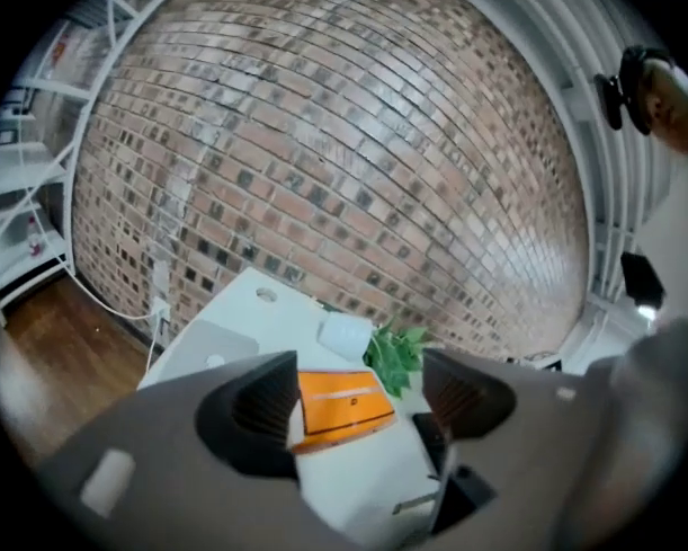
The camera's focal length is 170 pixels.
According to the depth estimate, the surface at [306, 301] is 0.510 metres from the camera.
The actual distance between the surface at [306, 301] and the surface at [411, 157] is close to 0.529 metres.
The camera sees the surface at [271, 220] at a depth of 0.438 metres.
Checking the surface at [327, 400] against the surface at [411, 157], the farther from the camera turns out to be the surface at [411, 157].
